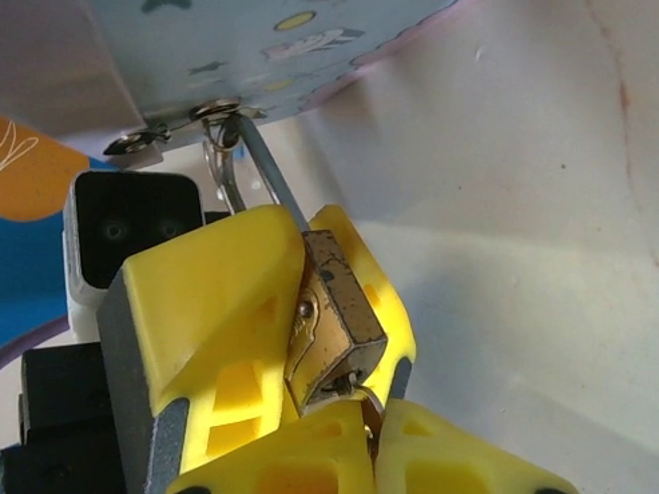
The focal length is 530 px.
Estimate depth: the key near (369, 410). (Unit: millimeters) It's 86 mm away.
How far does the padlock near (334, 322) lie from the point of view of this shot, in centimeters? The padlock near (334, 322) sits about 9.1 cm away.
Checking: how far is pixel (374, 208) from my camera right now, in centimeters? It's about 17.8 cm away.
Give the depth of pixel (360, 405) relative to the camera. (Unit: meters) 0.089 m from the camera.
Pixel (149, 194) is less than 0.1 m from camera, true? no
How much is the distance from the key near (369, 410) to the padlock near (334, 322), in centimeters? roughly 1.6 cm
